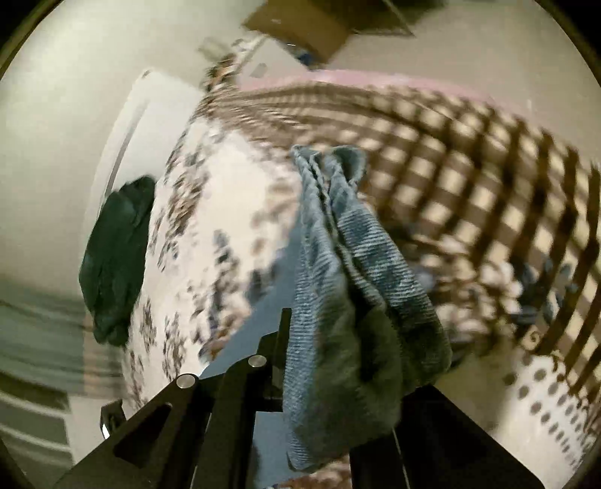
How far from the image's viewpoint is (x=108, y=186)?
0.970 m

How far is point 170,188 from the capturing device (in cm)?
61.5

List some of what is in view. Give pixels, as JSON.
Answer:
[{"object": "brown checked blanket", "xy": [469, 158]}, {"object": "pants", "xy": [338, 263]}, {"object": "cardboard box", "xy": [300, 26]}]

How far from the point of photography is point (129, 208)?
3.002 ft

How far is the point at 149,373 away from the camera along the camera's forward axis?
0.433 metres

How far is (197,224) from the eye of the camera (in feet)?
1.091

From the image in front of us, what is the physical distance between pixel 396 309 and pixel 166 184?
2.865 ft

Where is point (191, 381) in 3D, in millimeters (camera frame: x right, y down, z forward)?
(-36, 41, 62)

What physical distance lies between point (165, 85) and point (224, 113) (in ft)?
3.083

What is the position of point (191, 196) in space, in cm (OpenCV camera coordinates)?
(-21.1, -11.4, 40.4)

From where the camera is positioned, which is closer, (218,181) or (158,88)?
(218,181)

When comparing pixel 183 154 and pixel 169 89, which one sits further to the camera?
pixel 169 89

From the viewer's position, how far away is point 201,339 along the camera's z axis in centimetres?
25.4

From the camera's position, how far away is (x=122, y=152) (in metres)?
0.929

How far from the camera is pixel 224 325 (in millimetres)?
220

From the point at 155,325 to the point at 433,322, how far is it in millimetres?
537

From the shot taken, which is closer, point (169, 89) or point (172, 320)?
point (172, 320)
